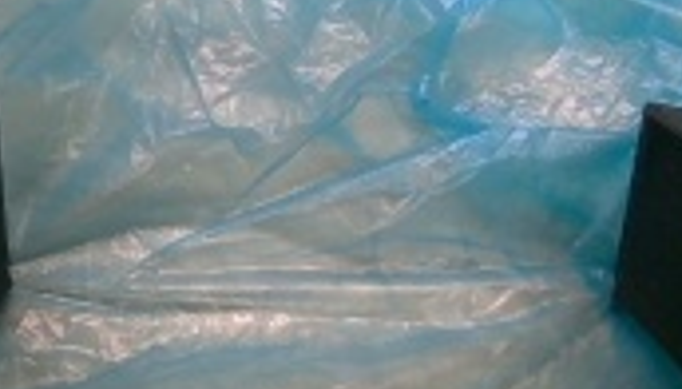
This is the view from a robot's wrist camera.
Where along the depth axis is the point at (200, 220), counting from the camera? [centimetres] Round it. 12
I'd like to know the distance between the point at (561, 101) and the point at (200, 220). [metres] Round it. 0.06
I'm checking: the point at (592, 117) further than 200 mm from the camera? nope
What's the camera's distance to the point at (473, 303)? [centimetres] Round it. 12
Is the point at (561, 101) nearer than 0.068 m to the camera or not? nope
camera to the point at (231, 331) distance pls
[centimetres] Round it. 12
